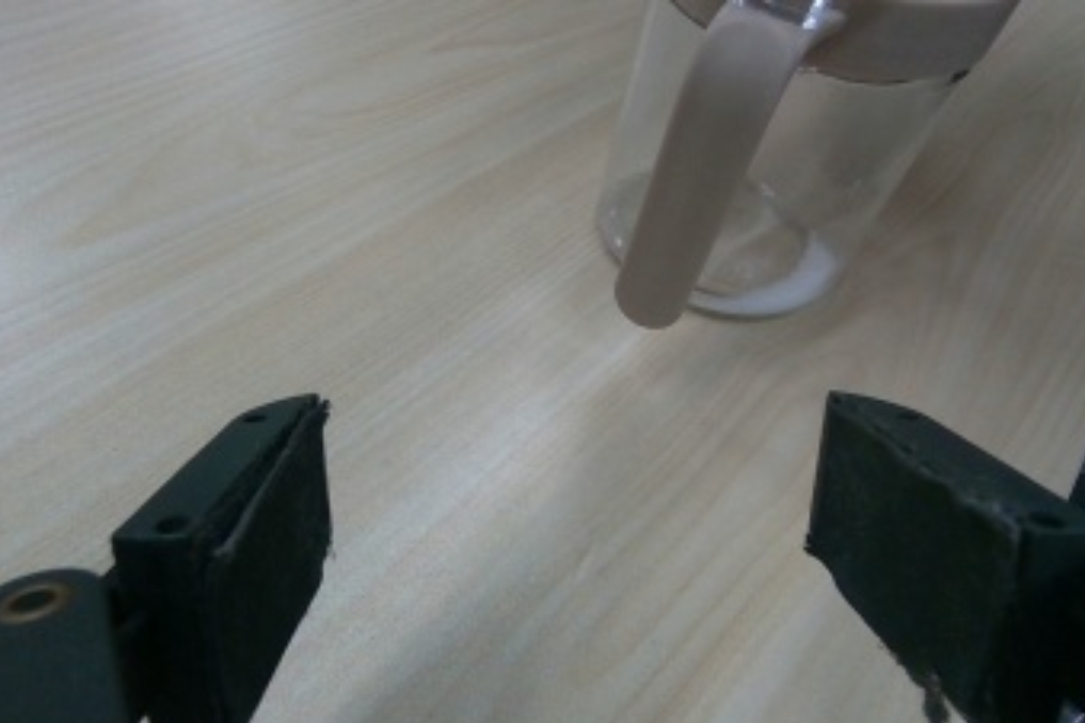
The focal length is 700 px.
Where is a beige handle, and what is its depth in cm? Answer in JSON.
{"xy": [756, 43], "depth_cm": 12.3}
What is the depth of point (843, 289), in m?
0.220
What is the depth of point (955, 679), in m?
0.072
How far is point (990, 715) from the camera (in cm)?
6.8
